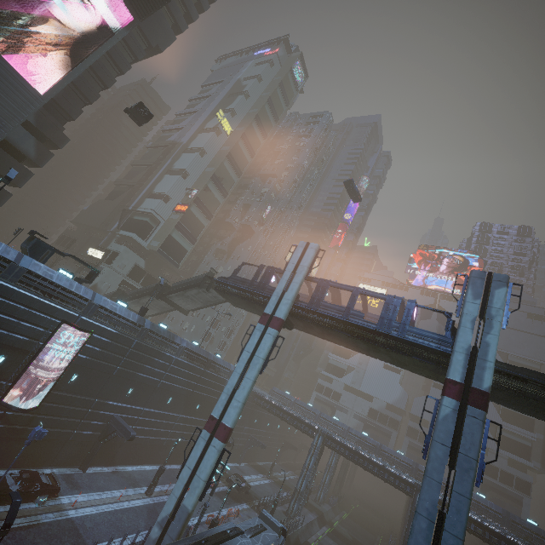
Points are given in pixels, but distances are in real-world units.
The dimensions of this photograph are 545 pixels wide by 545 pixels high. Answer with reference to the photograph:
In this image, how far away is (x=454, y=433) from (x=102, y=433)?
2914 centimetres

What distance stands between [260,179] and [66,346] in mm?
58610

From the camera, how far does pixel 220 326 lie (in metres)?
60.8

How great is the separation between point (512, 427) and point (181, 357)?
250 ft

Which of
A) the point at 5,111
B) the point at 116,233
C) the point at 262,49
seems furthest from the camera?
the point at 262,49

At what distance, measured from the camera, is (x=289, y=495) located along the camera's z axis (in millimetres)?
46156

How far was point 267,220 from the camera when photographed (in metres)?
64.8

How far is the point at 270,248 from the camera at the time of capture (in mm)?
67938

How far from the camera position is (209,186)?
170 feet

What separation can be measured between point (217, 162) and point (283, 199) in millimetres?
20643

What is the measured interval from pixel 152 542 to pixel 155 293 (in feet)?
75.6

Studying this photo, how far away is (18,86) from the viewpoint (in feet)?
80.8

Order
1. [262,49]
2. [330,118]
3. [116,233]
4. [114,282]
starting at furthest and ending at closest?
1. [330,118]
2. [262,49]
3. [116,233]
4. [114,282]

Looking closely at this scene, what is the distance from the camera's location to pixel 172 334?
31.9 meters

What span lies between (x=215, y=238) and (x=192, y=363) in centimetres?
3969

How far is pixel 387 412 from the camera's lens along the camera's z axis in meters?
72.8

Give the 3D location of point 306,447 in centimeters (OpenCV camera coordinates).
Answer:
(902, 4576, 7125)

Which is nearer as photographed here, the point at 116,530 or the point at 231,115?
the point at 116,530

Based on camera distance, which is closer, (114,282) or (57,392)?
(57,392)

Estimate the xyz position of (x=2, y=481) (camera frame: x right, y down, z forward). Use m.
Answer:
(-18.05, 14.00, 18.25)

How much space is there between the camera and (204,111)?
61.2m

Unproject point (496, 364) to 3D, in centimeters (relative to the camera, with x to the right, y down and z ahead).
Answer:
(1396, 575, 1695)

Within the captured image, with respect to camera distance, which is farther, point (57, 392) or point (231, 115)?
point (231, 115)
